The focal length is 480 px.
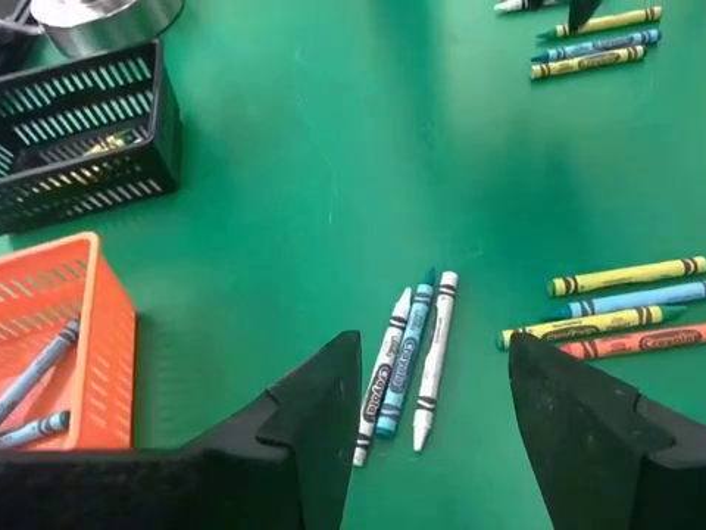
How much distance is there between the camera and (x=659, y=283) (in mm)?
229

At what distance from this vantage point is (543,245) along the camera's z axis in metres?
0.256

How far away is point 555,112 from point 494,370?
0.184 meters

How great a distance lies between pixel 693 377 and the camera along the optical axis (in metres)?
0.204

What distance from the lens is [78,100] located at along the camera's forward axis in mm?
369

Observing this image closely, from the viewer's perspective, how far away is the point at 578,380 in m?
0.076

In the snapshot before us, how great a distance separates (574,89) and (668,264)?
5.83 inches

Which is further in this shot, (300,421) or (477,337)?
(477,337)

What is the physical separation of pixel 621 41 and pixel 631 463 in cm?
35.6

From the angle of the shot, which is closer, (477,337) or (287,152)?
(477,337)

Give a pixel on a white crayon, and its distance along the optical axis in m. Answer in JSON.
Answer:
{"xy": [381, 373], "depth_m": 0.230}

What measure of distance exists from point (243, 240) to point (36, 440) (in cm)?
14.8

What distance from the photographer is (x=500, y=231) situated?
267 millimetres

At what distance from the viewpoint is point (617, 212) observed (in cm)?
25.7

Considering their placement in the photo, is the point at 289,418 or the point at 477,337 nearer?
the point at 289,418

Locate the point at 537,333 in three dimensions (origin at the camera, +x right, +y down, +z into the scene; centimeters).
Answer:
(9.0, 3.3, 22.5)

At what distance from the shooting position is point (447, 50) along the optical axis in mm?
362

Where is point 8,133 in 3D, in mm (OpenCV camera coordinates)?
(-257, -98, 377)
